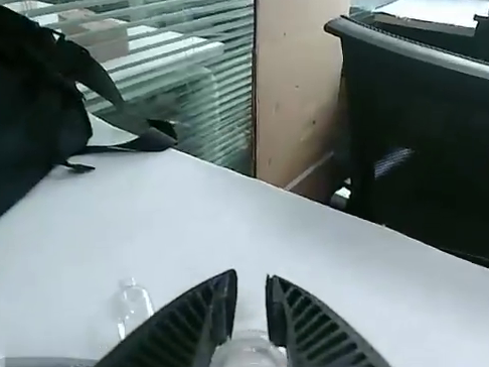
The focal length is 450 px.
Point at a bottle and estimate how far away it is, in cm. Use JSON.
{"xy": [134, 307], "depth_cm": 45.2}
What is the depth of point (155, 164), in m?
0.723
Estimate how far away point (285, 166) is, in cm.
163.9
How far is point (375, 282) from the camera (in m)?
0.502
